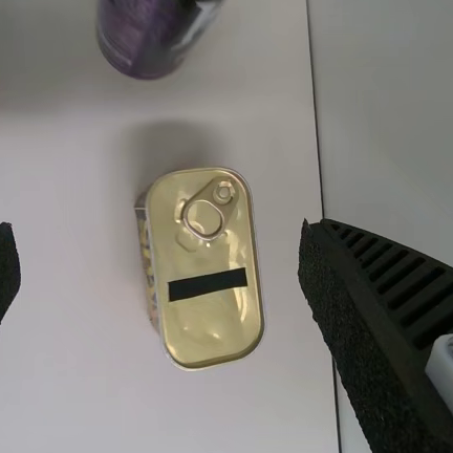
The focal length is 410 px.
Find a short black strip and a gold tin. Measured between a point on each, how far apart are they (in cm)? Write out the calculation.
Short black strip: at (193, 286), depth: about 19.1 cm
Gold tin: at (195, 212), depth: about 19.0 cm
Gap in the image plane: about 3.4 cm
Depth gap = 19.1 - 19.0 = 0.1 cm
Straight-line distance = sqrt(gap in the image plane^2 + depth gap^2) = sqrt(3.4^2 + 0.1^2) = 3.4 cm
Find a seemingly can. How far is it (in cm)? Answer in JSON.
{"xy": [158, 0], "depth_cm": 15.2}
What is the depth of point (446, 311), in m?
0.074
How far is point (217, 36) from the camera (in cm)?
26.4
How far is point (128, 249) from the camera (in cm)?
24.9
